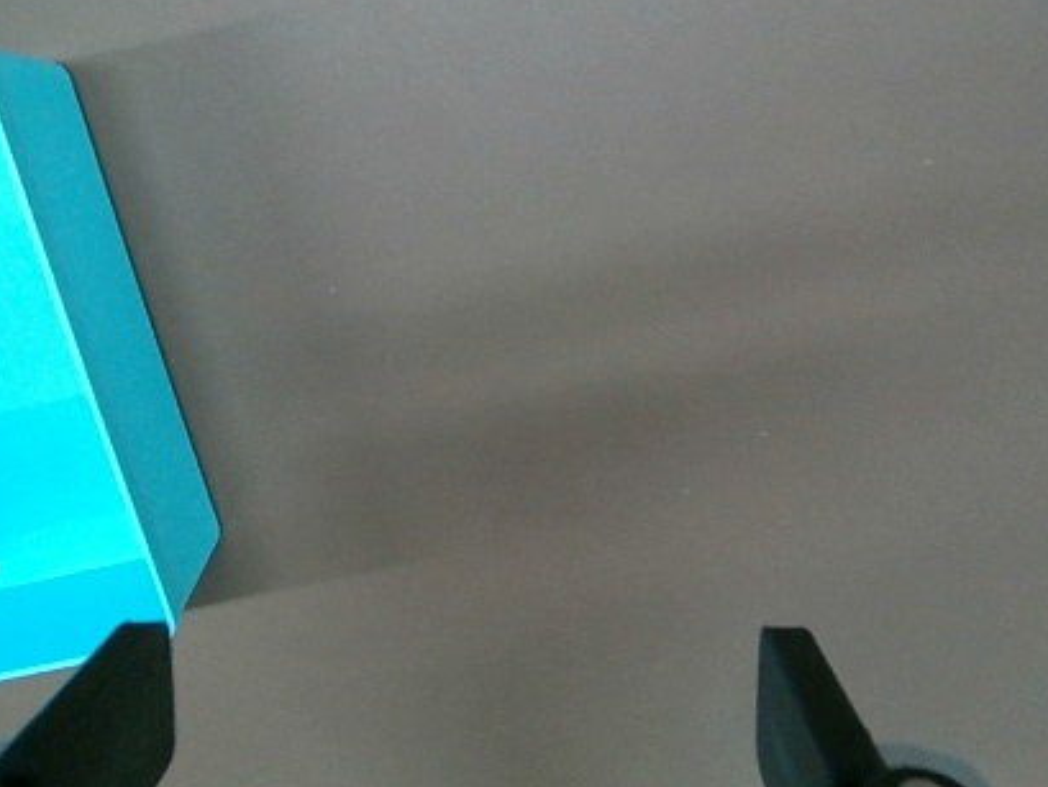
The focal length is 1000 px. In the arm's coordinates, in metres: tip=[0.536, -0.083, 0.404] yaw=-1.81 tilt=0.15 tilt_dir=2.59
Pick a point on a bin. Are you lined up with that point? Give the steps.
Bin: pixel (134, 385)
Spot straight below the gripper: (547, 214)
Error right in the picture ≈ -0.223 m
Error up in the picture ≈ -0.082 m
Picture right, in the arm's axes = (cos(yaw), sin(yaw)) = (cos(-1.81), sin(-1.81)) = (-0.237, -0.972)
Picture up, in the arm's axes = (-sin(yaw), cos(yaw)) = (0.972, -0.237)
Move = error right × picture right + error up × picture up = -0.223 × (-0.237, -0.972) + (-0.082) × (0.972, -0.237) = (-0.027, 0.236) m
New position = tip + move = (0.536, -0.083) + (-0.027, 0.236) = (0.509, 0.153) m
Distance to move = √((-0.027)² + 0.236²) = 0.238 m
Lined up (within 0.02 m)? 0.238 ≥ 0.02, so no
